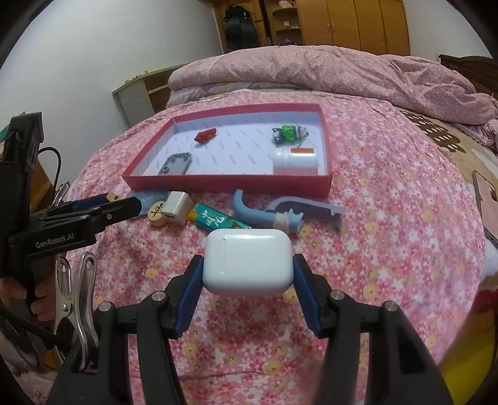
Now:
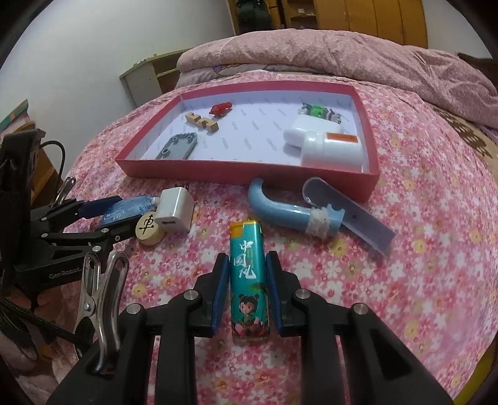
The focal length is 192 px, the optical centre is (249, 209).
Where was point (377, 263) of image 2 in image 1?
[334, 240]
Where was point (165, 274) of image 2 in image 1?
[173, 259]
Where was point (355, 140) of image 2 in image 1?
[313, 152]
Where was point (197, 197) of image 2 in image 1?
[196, 201]
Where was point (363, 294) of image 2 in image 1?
[324, 263]
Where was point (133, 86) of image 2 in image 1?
[125, 102]
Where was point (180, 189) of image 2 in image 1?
[182, 193]
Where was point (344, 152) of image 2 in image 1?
[302, 161]
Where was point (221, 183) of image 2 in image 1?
[212, 192]
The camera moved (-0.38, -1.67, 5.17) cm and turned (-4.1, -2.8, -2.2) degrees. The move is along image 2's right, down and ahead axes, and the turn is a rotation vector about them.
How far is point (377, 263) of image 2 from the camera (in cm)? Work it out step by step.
Same point in image 1: (334, 240)
Lens distortion: too large to triangulate
Depth by eye ~ 10.5 cm
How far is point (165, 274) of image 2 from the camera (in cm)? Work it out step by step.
Same point in image 1: (173, 259)
Lens distortion: too large to triangulate
Depth by eye ~ 13.4 cm
